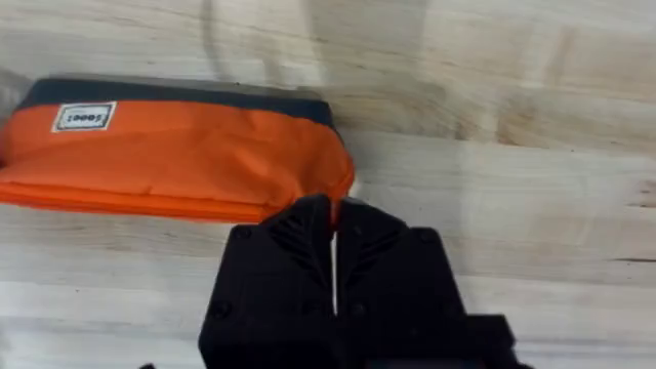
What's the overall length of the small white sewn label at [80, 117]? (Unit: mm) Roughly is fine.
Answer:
34
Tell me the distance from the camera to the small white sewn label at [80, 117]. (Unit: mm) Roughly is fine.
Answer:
229
